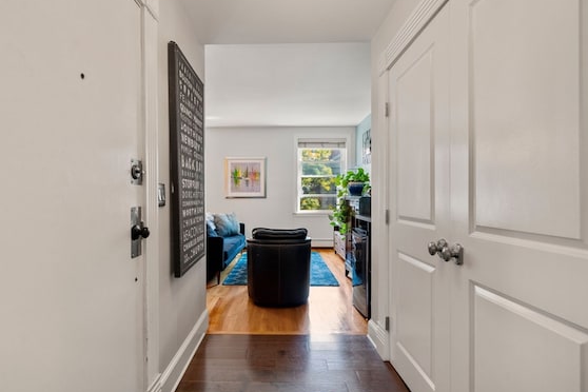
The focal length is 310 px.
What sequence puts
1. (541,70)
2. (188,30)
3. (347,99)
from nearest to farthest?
(541,70) < (188,30) < (347,99)

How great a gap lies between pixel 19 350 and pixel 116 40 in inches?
41.0

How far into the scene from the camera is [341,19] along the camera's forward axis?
7.00 ft

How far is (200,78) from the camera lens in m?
2.38

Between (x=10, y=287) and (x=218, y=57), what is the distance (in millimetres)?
2988

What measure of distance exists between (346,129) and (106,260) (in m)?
5.91

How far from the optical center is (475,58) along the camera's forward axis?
3.90 feet

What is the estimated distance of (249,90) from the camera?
417cm

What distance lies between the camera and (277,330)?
2527mm

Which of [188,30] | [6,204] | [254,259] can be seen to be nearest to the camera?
[6,204]

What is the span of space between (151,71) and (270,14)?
102cm

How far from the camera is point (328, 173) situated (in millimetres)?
6572

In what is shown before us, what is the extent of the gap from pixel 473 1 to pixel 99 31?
134cm

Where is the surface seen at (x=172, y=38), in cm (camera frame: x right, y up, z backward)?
(-70, 91, -175)

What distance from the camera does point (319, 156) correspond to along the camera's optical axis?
6.56m

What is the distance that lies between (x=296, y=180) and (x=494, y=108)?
215 inches

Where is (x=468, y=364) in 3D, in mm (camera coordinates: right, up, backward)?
(663, -641, -1237)

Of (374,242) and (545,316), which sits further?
(374,242)

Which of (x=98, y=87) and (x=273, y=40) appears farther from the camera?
(x=273, y=40)

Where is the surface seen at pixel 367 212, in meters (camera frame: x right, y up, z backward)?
(0.65, -0.15, -2.84)

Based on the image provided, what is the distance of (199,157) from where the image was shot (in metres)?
2.24

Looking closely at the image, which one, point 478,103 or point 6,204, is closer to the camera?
point 6,204

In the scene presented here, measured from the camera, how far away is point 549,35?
878 millimetres
